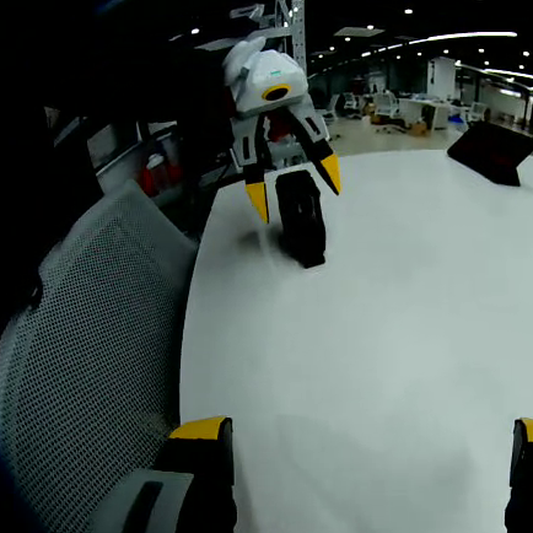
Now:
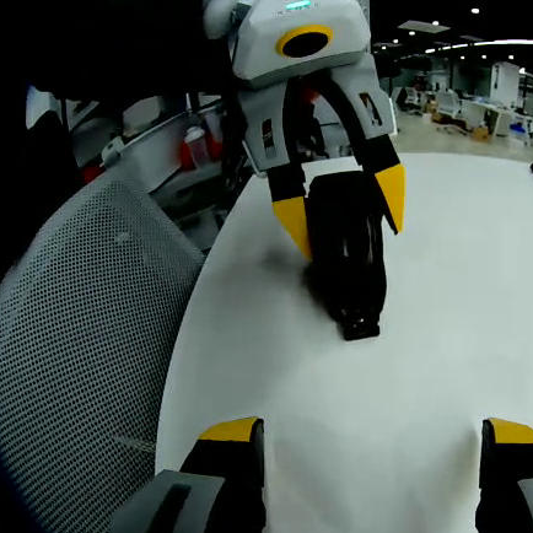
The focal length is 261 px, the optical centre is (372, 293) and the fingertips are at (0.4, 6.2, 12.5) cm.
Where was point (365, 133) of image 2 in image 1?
[311, 139]
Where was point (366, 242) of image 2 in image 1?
[311, 206]
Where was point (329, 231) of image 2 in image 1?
[289, 200]
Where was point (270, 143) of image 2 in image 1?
[246, 150]
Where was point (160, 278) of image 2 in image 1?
[164, 268]
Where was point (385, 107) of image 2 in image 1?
[320, 123]
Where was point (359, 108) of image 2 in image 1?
[306, 125]
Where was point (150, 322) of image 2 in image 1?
[157, 307]
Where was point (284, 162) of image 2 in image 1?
[253, 162]
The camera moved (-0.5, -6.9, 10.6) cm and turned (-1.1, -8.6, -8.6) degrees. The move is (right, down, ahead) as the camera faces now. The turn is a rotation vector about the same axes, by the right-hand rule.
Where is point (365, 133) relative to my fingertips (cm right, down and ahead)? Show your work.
Match in image 1: (311, 139)
Lens distortion: too large to triangulate
Depth by eye ≈ 14.4 cm
Right of the camera ≈ -0.5 cm
Down from the camera ≈ -10.2 cm
Offset = (right, down, depth) - fingertips = (-0.5, -10.2, 14.4) - (0.4, 6.2, 12.5) = (-0.9, -16.4, 1.9) cm
Between the fingers? no
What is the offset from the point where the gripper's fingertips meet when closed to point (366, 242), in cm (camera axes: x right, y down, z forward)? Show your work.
Match in image 1: (311, 206)
Lens distortion: too large to triangulate
Depth by eye ≈ 14.7 cm
Right of the camera = (x - centre x) × depth / focal length = (366 - 372) × 14.7 / 261 = -0.3 cm
Down from the camera = (y - centre y) × depth / focal length = (242 - 293) × 14.7 / 261 = -2.9 cm
Offset = (right, down, depth) - fingertips = (-0.3, -2.9, 14.7) - (0.4, 6.2, 12.5) = (-0.7, -9.1, 2.2) cm
Between the fingers? no
